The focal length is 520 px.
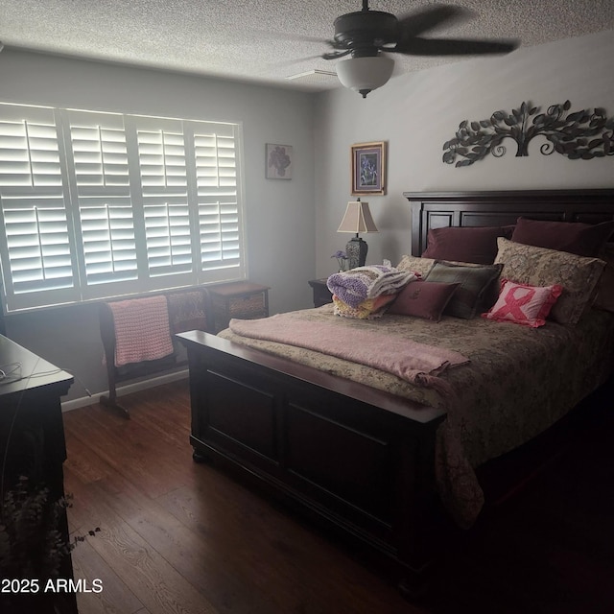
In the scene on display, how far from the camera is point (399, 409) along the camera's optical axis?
1.86 m

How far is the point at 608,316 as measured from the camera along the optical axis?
10.0ft

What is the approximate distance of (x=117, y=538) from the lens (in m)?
2.30

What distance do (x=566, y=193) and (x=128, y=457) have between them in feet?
10.1

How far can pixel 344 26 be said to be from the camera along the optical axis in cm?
209

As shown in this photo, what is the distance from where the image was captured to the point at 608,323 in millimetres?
3039

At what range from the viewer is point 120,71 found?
369cm

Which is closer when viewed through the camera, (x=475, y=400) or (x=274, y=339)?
(x=475, y=400)

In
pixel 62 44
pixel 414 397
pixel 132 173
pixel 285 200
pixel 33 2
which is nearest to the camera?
pixel 414 397

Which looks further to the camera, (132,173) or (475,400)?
(132,173)

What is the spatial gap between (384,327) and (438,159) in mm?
1826

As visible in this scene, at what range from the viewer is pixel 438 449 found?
1.88 meters

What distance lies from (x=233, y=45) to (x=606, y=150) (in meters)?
2.36

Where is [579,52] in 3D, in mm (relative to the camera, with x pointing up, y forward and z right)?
(1555, 3203, 1667)

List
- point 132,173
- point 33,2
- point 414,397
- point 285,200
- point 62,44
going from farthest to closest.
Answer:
point 285,200
point 132,173
point 62,44
point 33,2
point 414,397

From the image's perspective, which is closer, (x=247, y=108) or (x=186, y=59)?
(x=186, y=59)

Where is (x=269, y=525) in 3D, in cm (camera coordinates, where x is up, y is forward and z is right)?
(-99, 237, -17)

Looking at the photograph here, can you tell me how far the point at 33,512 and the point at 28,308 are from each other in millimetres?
2626

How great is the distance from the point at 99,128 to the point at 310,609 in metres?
3.25

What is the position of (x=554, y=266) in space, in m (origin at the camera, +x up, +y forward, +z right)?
(0.23, 2.94, 1.39)

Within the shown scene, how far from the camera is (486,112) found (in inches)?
145

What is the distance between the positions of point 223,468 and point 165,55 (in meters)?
2.64

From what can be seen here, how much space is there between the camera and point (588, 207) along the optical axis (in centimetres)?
321
